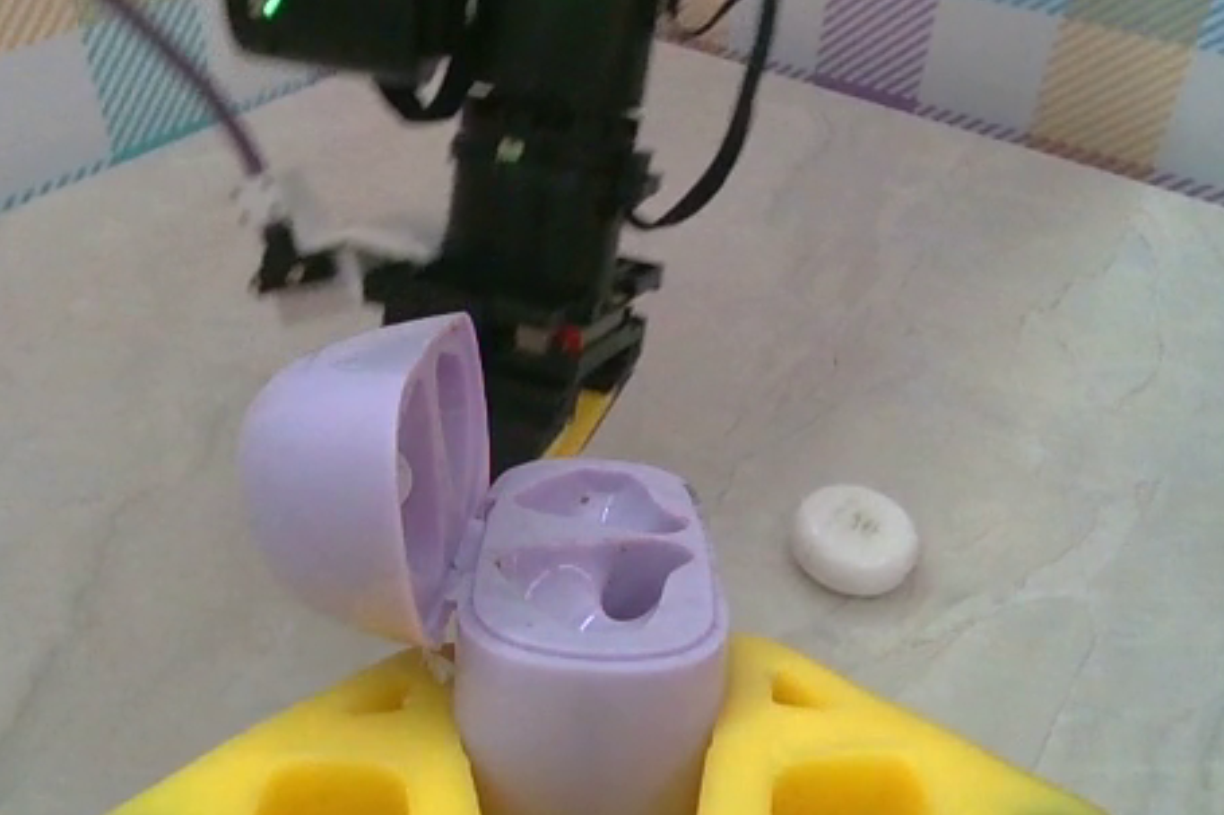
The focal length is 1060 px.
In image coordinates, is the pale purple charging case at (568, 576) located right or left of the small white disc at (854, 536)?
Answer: Left.
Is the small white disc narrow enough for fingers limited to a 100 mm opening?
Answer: Yes.
